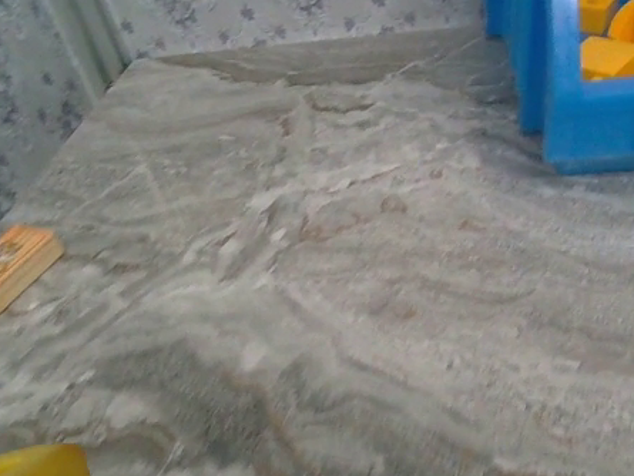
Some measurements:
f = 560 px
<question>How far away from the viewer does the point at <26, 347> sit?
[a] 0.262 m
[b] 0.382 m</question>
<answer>[a] 0.262 m</answer>
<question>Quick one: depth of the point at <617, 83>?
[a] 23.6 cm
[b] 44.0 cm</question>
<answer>[a] 23.6 cm</answer>
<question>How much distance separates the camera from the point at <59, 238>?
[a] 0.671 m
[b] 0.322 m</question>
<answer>[b] 0.322 m</answer>
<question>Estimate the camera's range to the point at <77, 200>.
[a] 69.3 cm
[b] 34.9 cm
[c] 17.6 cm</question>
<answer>[b] 34.9 cm</answer>
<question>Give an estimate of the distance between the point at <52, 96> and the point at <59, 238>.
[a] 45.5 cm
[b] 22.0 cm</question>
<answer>[b] 22.0 cm</answer>
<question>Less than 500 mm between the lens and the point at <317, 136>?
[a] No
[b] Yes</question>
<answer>[b] Yes</answer>
